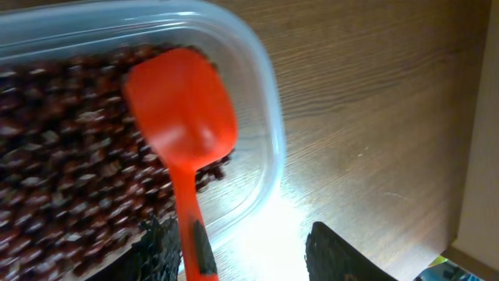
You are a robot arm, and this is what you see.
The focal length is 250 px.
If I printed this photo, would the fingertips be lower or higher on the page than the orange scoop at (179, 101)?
lower
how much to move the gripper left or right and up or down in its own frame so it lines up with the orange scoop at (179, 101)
left: 3 centimetres, up: 4 centimetres
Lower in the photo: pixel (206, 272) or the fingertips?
pixel (206, 272)
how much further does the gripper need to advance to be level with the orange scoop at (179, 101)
3 centimetres
